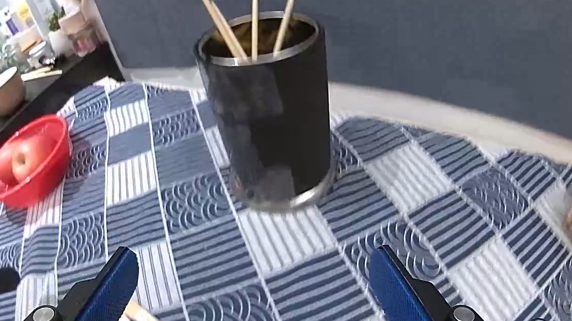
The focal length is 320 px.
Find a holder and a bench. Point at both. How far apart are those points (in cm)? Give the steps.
Holder: pixel (266, 127), depth: about 23.9 cm
Bench: pixel (46, 96), depth: about 53.5 cm
Gap in the image plane: about 44.3 cm
Depth gap = 53.5 - 23.9 = 29.6 cm
Total distance = sqrt(gap in the image plane^2 + depth gap^2) = sqrt(44.3^2 + 29.6^2) = 53.3 cm
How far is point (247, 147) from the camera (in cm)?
25.9
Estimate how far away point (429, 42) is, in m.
0.313
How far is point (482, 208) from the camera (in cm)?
25.3
